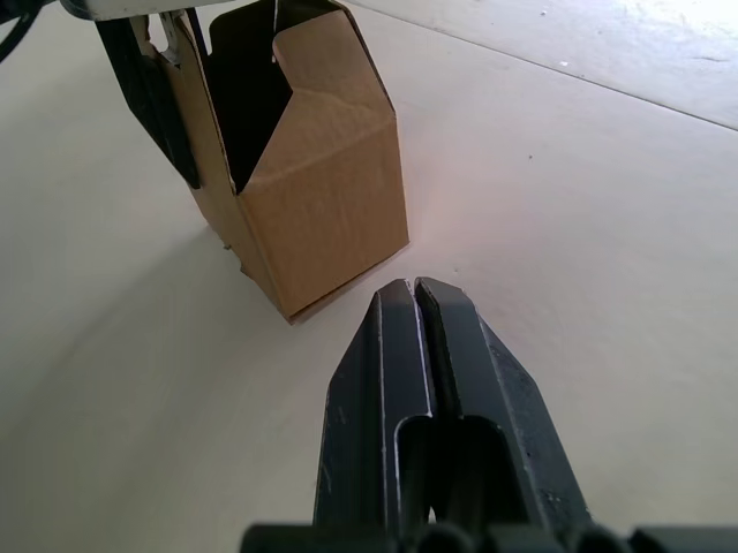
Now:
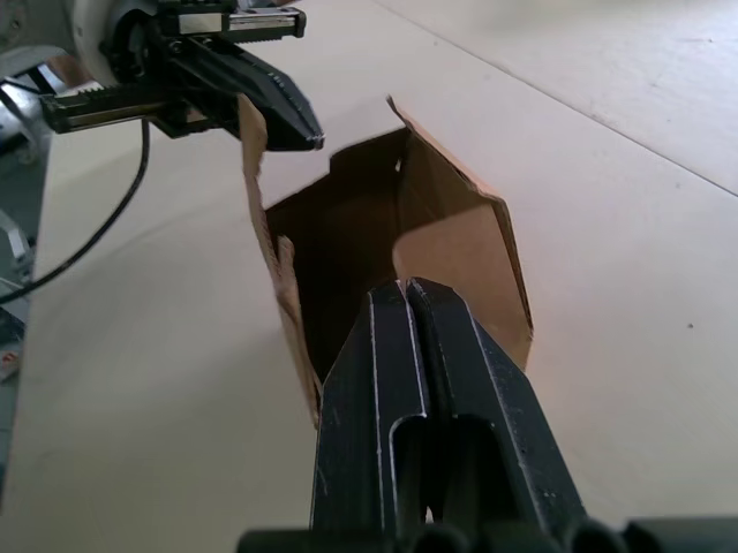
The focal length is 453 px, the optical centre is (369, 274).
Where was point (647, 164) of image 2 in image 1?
[482, 56]
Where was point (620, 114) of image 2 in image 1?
[456, 24]
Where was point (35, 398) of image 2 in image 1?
out of view
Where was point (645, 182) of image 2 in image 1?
[483, 69]
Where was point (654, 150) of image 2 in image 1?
[486, 46]
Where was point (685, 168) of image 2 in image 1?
[510, 55]
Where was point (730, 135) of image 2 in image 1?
[536, 28]
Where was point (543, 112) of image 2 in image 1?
[395, 31]
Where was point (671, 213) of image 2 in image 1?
[506, 86]
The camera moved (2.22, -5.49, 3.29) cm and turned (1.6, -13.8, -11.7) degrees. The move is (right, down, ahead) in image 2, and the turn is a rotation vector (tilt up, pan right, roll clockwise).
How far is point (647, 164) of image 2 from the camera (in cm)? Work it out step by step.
Match in image 1: (482, 56)
Lens distortion: small
With the camera's turn undone = (482, 56) rotated by (-1.6, 13.8, 11.7) degrees = (652, 90)
Parallax in y = 90 - 164 = -74 px
Pixels from centre = 90 - 274 = -184 px
Depth = (focal length · move down - pixels from centre · move ahead) / parallax = (453 · (-5.49) - (-184) · 3.29) / (-74) = (-2486.97 - (-605.36)) / (-74) = -1881.61 / (-74) = 25.4 cm
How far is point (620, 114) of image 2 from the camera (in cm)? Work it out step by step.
Match in image 1: (456, 24)
Lens distortion: small
With the camera's turn undone = (456, 24) rotated by (-1.6, 13.8, 11.7) degrees = (628, 54)
Parallax in y = 54 - 114 = -60 px
Pixels from centre = 54 - 274 = -220 px
Depth = (focal length · move down - pixels from centre · move ahead) / parallax = (453 · (-5.49) - (-220) · 3.29) / (-60) = (-2486.97 - (-723.8)) / (-60) = -1763.17 / (-60) = 29.4 cm
